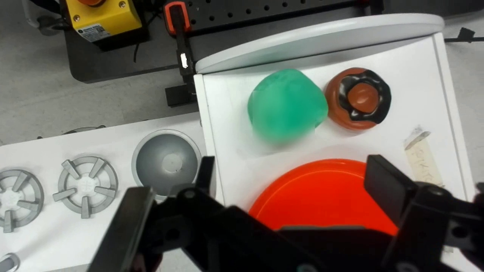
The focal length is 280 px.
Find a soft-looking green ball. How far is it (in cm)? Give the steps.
Position in the image: (288, 104)
Edges: (252, 125), (317, 86)
Size in pixels = √((317 − 252)² + (125 − 86)²) = 76 px
True size ≈ 6.3 cm
Distance from the camera = focal length × true size / size in pixels = 280 × 6.3 / 76 = 23.2 cm
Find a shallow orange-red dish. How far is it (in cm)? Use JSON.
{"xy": [316, 197], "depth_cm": 27.0}
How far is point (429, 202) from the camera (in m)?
0.111
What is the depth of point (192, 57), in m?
0.356
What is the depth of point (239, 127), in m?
0.277
